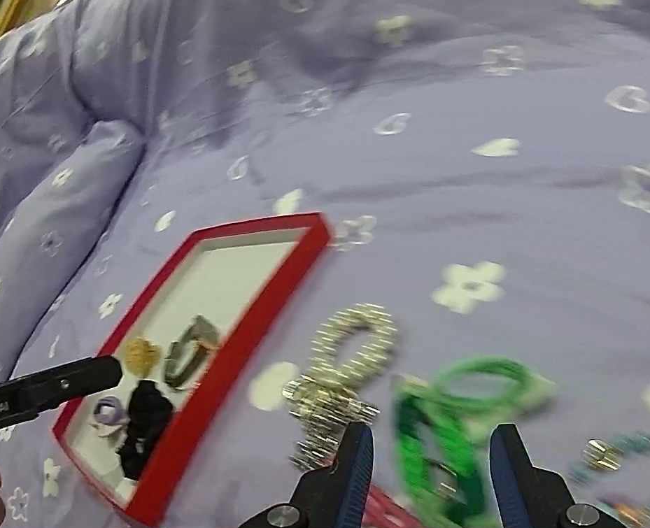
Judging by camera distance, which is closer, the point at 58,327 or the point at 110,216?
the point at 58,327

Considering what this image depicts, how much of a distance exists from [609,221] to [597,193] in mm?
30

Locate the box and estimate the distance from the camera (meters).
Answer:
[222, 375], 0.291 meters

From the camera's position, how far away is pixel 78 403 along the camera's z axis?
0.384 meters

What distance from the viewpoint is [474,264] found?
26.8 centimetres

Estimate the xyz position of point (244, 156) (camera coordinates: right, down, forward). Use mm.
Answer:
(-118, -152, 592)

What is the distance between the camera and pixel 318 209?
44.0 cm

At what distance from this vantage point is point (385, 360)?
0.805ft

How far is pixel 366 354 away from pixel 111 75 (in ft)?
2.744

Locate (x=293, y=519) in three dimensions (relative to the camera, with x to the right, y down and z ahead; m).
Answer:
(-0.008, 0.049, 0.073)

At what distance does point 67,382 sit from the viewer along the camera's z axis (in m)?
0.194

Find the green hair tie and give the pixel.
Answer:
(453, 438)

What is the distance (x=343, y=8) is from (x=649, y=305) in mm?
494

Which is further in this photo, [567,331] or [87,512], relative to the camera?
[87,512]

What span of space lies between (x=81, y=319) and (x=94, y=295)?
4.5 cm

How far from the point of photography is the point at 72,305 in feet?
2.054

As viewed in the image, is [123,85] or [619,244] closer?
[619,244]

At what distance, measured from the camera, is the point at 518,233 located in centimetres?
26.5

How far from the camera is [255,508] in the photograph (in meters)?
0.210
